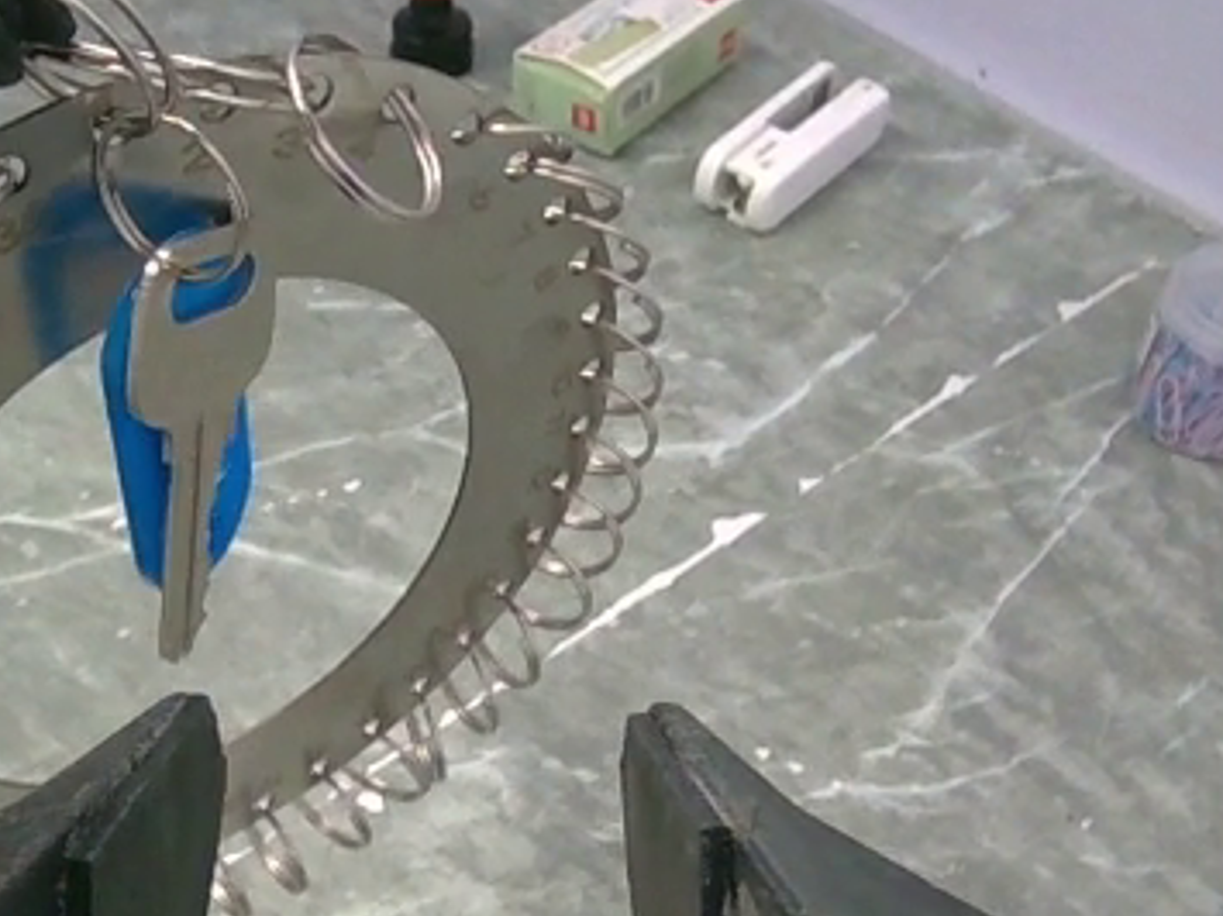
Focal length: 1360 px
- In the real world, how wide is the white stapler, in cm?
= 4.4
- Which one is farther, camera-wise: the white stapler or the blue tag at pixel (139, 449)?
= white stapler
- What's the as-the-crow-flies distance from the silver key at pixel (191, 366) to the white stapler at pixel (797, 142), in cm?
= 48.7
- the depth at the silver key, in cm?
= 15.4
